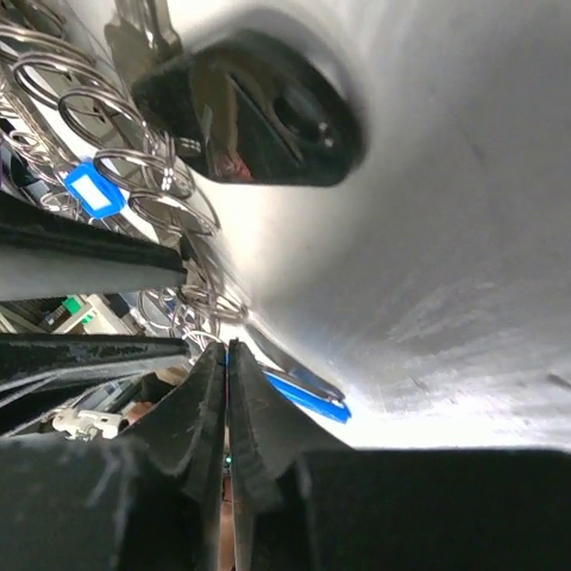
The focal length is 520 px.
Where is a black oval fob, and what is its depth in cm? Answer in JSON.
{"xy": [238, 98], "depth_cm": 6.5}
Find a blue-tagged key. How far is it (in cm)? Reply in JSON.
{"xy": [98, 193], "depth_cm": 17.0}
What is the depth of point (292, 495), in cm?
3.5
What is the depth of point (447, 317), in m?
0.068
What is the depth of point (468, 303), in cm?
6.2
